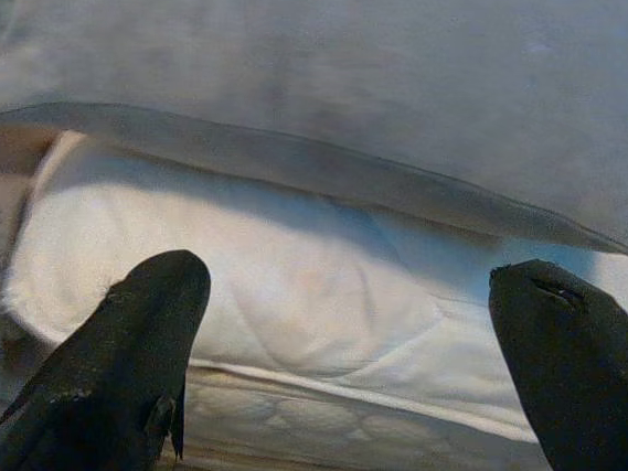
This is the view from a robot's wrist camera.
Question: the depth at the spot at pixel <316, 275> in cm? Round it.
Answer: About 31 centimeters

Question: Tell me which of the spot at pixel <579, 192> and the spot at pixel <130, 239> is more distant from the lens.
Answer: The spot at pixel <130, 239>

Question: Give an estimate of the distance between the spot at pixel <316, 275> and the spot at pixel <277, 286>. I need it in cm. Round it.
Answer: About 3 centimeters

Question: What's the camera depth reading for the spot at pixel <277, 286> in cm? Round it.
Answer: About 31 centimeters

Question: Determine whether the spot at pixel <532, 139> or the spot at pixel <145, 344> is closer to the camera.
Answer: The spot at pixel <145, 344>

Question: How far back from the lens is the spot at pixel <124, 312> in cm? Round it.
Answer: About 7 centimeters

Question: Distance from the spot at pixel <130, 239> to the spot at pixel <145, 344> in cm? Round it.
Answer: About 28 centimeters

